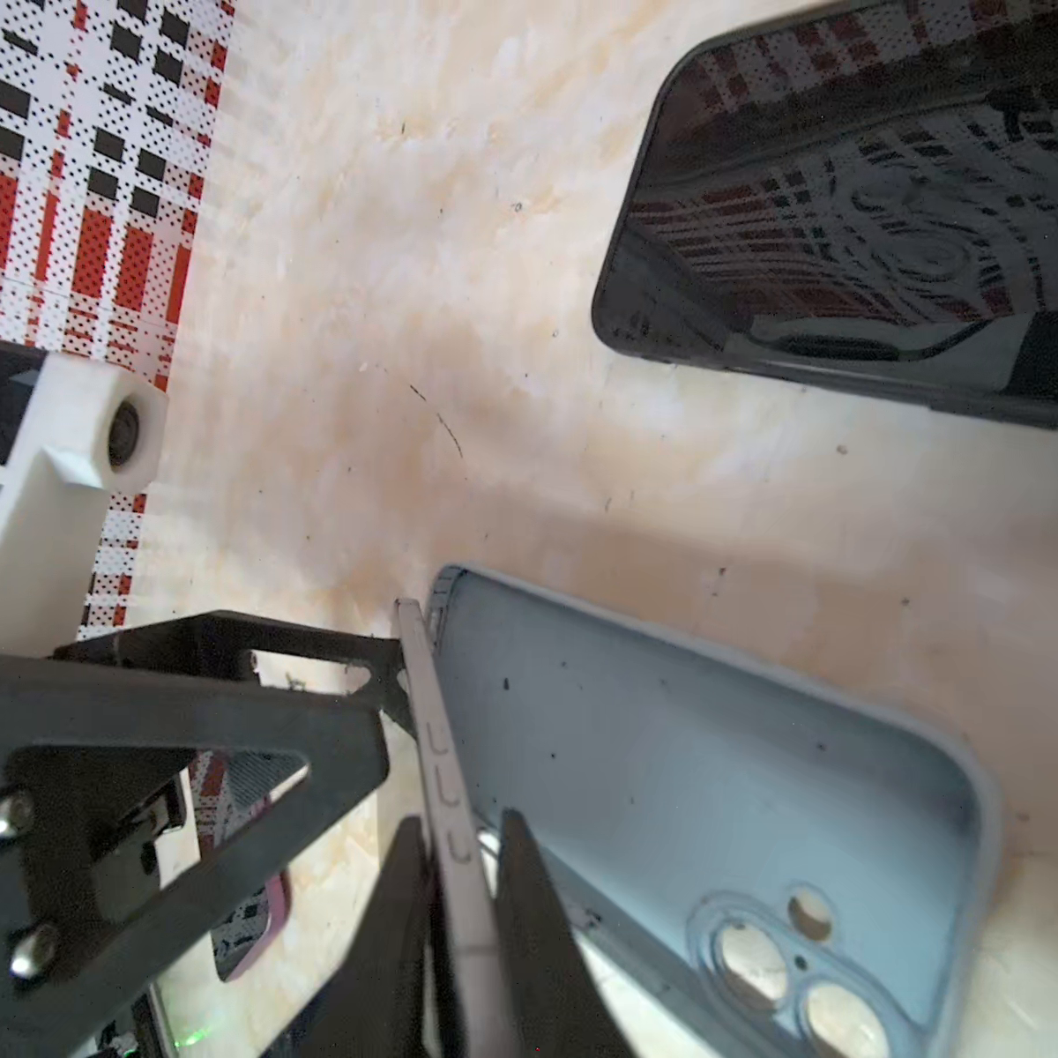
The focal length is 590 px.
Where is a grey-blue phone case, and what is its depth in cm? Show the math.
Pixel: (693, 778)
Edges: (637, 985), (746, 660)
Size in the image = √((746 − 637)² + (985 − 660)²) = 343 px
Real size ≈ 8.0 cm
Depth = focal length × real size ÷ size in the image = 590 × 8.0 ÷ 343 = 13.8 cm
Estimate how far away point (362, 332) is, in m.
0.275
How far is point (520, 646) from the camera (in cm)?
18.4
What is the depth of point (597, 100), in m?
0.185
